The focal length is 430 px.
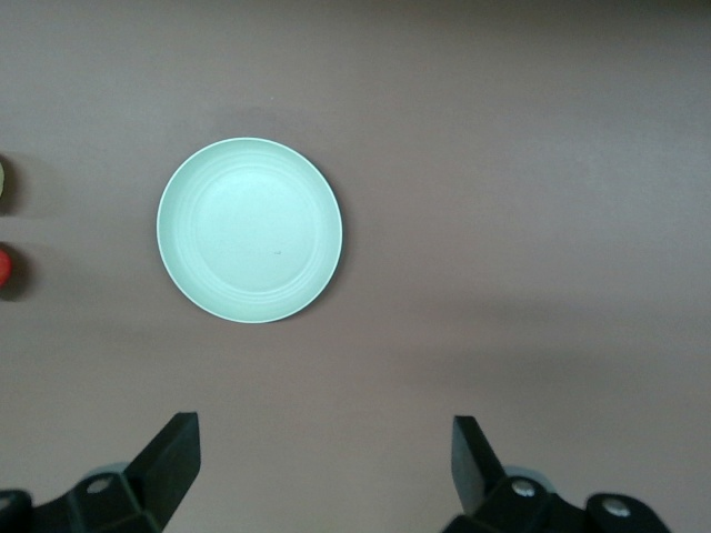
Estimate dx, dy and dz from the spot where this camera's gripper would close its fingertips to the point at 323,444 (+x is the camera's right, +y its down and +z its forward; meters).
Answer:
(-0.037, 0.183, 0.426)

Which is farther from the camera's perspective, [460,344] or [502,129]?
[460,344]

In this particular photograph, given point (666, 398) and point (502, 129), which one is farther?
point (666, 398)

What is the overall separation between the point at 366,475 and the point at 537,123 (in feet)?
1.70

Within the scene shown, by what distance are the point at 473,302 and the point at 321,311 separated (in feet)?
0.65

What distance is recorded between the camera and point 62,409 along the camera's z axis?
1.917 feet

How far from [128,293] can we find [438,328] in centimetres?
40.9

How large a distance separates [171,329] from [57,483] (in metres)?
0.29

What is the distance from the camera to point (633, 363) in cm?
57.1

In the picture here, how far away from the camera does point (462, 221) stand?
0.54 metres

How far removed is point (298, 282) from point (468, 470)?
17.21 inches

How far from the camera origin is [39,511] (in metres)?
0.10

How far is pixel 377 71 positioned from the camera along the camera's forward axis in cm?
51.8

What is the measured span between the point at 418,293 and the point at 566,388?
0.789 feet

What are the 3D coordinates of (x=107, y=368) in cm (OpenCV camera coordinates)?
(-33.9, 13.5, 57.6)

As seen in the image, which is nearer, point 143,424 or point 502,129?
point 502,129

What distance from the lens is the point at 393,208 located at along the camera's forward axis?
54.2cm

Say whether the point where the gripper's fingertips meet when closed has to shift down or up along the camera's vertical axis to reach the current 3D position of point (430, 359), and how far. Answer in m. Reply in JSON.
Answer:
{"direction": "down", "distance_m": 0.061}

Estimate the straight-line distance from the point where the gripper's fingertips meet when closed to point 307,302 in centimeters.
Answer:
37.9

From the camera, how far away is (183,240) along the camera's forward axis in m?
0.54

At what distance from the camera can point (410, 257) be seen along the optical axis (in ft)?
1.81

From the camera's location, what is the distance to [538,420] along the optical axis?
0.58m

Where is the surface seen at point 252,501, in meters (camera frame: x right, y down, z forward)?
(-0.149, 0.330, 0.603)

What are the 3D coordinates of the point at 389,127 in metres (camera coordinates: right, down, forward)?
(0.038, -0.174, 0.528)

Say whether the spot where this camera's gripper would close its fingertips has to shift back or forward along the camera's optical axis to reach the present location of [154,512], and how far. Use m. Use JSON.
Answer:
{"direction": "back", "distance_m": 0.047}
